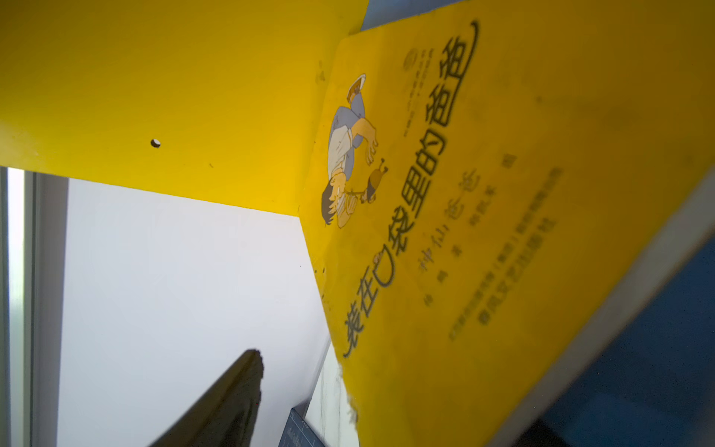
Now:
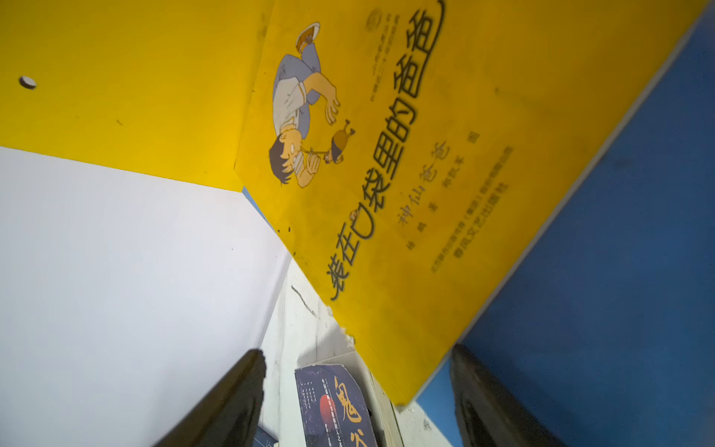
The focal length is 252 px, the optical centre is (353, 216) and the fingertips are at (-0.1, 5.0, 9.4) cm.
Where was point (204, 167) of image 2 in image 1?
[272, 197]
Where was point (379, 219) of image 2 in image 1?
[399, 264]
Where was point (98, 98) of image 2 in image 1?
[197, 149]
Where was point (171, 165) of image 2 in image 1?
[246, 197]
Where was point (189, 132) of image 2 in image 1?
[261, 171]
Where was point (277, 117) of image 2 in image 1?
[330, 163]
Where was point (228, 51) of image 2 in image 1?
[294, 107]
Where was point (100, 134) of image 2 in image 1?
[197, 175]
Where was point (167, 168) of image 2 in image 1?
[243, 200]
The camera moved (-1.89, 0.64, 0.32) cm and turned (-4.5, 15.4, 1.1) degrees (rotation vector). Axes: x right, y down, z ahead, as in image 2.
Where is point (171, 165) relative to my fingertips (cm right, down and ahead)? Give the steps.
In image 1: (246, 197)
Lens distortion: small
With the camera's turn undone = (246, 197) rotated by (4.5, -15.4, -1.1) degrees = (151, 175)
Parallax in x = 151 - 171 = -20 px
Pixels from centre = 151 - 353 = -202 px
Depth = (focal length · move right - pixels from centre · move ahead) / parallax = (252 · (-1.89) - (-202) · 0.32) / (-20) = (-476.28 - (-64.64)) / (-20) = -411.64 / (-20) = 20.6 cm
Right of the camera ≈ -14.9 cm
Down from the camera ≈ -3.9 cm
Offset = (right, down, depth) - fingertips = (-14.9, -3.9, 20.6) - (-0.1, 5.0, 9.4) = (-14.8, -8.9, 11.2) cm
Between the fingers? no
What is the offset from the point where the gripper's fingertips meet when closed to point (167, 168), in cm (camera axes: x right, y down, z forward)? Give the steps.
In image 1: (243, 200)
Lens distortion: small
With the camera's turn undone = (243, 200) rotated by (4.5, -15.4, -1.1) degrees = (147, 178)
Parallax in x = 147 - 167 = -20 px
Pixels from centre = 147 - 353 = -206 px
Depth = (focal length · move right - pixels from centre · move ahead) / parallax = (252 · (-1.89) - (-206) · 0.32) / (-20) = (-476.28 - (-65.92)) / (-20) = -410.36 / (-20) = 20.5 cm
Right of the camera ≈ -15.1 cm
Down from the camera ≈ -3.6 cm
Offset = (right, down, depth) - fingertips = (-15.1, -3.6, 20.5) - (-0.1, 5.0, 9.4) = (-15.0, -8.6, 11.1) cm
Between the fingers? no
